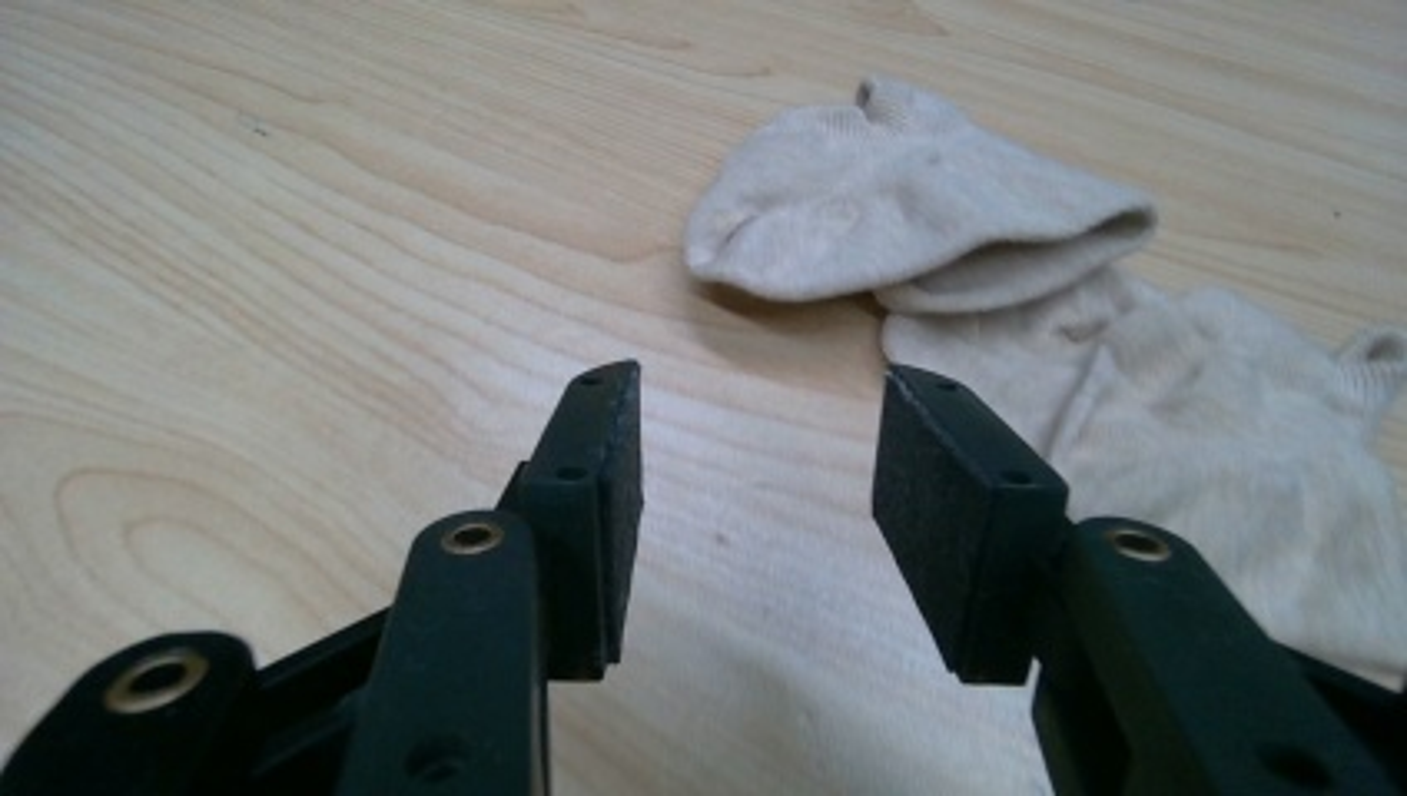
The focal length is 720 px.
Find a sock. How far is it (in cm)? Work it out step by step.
Pixel: (871, 197)
Endpoints: (718, 180), (1152, 216)
Span in pixels = sqrt((1152 - 718)^2 + (216 - 180)^2) = 435 px
True span ≈ 10.5 cm
Distance = focal length * true span / span in pixels = 720 * 10.5 / 435 = 17.4 cm
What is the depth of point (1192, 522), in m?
0.139
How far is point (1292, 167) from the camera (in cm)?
23.5
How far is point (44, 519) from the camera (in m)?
0.147
